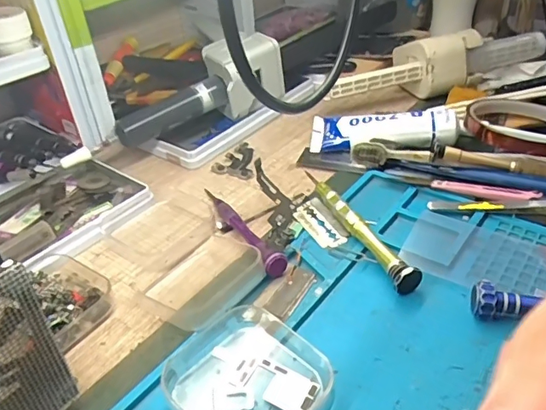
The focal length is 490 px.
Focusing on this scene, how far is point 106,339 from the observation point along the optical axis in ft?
0.88

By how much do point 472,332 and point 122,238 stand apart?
0.736 ft

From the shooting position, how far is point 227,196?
371 millimetres

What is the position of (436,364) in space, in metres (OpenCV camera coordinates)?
(0.078, 0.076, 0.236)

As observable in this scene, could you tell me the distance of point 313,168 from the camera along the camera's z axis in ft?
1.28

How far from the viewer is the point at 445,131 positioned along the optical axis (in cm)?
37.6

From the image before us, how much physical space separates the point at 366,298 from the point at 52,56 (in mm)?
290

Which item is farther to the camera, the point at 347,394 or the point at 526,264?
the point at 526,264

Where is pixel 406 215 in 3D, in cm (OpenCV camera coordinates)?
(8.8, 0.7, 32.4)

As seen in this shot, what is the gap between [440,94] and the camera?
0.46 m

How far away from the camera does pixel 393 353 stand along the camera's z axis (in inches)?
9.58

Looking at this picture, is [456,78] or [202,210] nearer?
[202,210]

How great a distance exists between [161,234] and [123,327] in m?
0.08

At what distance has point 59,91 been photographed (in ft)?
1.30

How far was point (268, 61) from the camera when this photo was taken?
16.79 inches

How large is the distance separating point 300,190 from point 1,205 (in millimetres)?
224

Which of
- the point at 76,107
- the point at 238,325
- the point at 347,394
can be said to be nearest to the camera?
the point at 347,394

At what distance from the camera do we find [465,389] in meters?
0.23

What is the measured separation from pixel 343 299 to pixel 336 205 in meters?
0.07

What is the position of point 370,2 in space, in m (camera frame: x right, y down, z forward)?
(0.111, -0.231, 0.565)

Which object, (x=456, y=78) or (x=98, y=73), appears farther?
(x=456, y=78)

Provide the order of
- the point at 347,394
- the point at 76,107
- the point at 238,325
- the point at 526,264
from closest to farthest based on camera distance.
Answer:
the point at 347,394 → the point at 238,325 → the point at 526,264 → the point at 76,107

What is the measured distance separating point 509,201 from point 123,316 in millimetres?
249
